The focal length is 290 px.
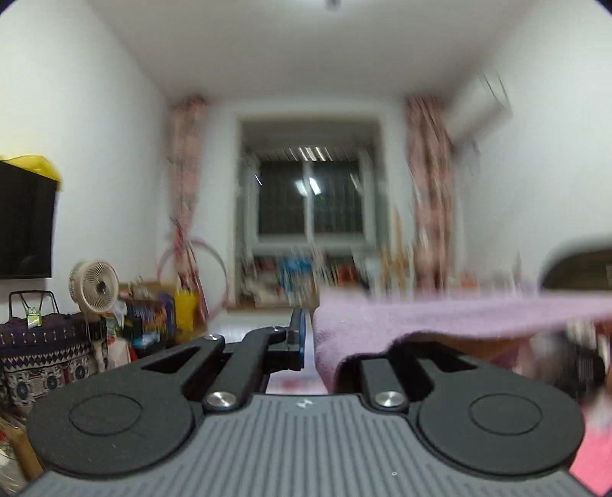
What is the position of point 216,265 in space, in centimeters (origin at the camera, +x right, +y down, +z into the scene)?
(-81.3, 14.4, 246.1)

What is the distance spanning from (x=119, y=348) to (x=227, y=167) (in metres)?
1.821

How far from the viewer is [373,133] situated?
2927mm

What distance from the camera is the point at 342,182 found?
3.344 m

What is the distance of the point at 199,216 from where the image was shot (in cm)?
247.3

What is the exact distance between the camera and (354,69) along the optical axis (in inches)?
85.06

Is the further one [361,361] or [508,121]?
[508,121]

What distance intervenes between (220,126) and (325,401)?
2.888 m

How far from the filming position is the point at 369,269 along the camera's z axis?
102.02 inches

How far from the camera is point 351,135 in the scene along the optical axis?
9.846ft

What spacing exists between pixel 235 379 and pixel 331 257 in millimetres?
3105

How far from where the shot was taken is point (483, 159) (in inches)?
81.77

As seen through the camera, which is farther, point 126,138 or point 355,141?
point 355,141

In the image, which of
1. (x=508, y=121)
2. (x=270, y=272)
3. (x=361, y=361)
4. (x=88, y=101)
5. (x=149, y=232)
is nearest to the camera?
(x=361, y=361)

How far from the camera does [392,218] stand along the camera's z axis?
2.523 metres

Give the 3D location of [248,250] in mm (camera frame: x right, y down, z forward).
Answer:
(-664, 19, 3168)

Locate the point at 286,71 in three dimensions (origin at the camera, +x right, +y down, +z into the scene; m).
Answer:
(-0.195, -1.583, 2.197)

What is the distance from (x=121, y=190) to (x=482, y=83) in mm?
2899

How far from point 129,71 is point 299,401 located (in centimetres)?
256.4

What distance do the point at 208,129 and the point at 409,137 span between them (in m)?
1.949

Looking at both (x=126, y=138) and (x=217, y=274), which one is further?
(x=217, y=274)

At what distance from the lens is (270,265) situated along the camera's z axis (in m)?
3.122

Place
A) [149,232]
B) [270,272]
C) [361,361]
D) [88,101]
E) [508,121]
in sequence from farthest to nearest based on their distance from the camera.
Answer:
[270,272] > [149,232] > [508,121] > [88,101] > [361,361]
